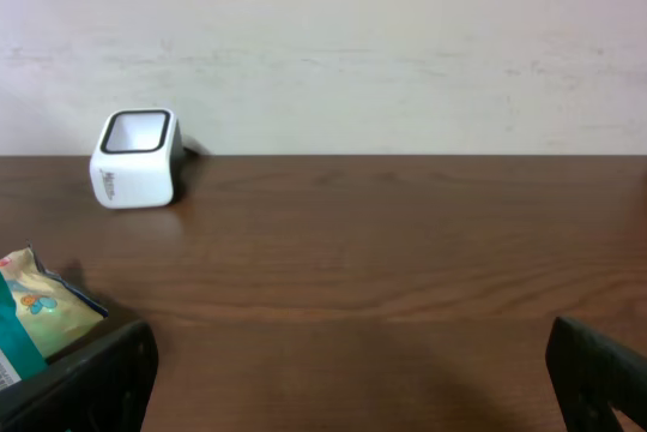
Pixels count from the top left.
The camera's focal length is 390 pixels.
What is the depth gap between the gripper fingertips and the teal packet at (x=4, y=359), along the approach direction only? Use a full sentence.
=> Ignoring sideways offset, the teal packet at (x=4, y=359) is ahead of the fingertips along the gripper's axis by 6.6 centimetres.
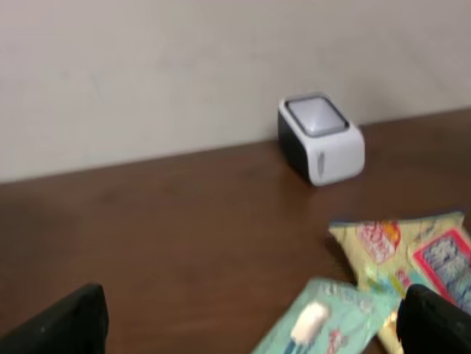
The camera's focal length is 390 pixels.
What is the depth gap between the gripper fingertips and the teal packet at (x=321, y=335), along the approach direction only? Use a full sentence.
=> Ignoring sideways offset, the teal packet at (x=321, y=335) is ahead of the fingertips along the gripper's axis by 13.3 centimetres.
